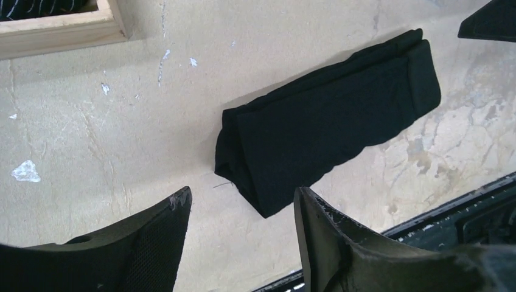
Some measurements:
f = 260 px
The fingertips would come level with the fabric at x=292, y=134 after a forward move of 87 mm.
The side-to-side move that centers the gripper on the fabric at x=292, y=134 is 36 mm to the right.
